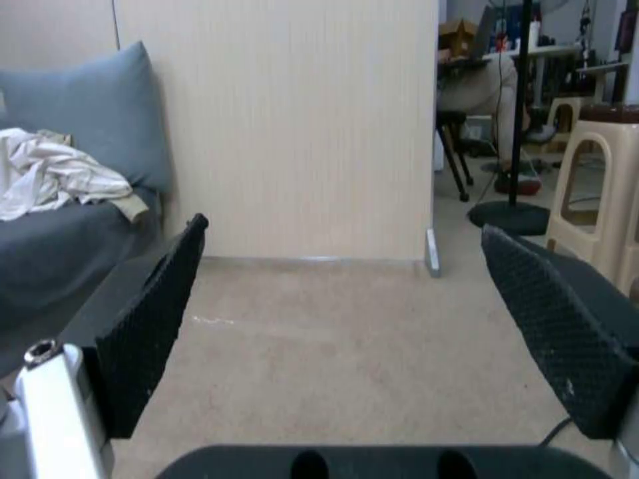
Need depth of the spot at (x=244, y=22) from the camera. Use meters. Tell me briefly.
Approximately 1.21 meters.
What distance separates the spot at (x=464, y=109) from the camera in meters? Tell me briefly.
Estimated at 1.90 meters.
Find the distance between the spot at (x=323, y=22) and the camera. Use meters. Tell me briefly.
That's 1.16 meters.
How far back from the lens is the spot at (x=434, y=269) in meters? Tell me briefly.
Looks like 1.19 meters.
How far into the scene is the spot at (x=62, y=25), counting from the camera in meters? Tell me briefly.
Roughly 1.32 meters from the viewpoint.
